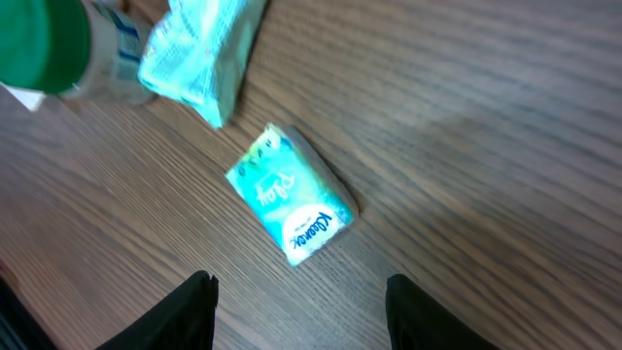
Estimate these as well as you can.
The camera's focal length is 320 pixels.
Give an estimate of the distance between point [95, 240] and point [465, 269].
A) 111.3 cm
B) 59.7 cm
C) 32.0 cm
C
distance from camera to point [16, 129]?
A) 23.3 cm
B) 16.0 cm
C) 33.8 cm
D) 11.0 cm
C
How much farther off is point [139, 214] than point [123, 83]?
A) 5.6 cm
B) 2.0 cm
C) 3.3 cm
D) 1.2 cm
A
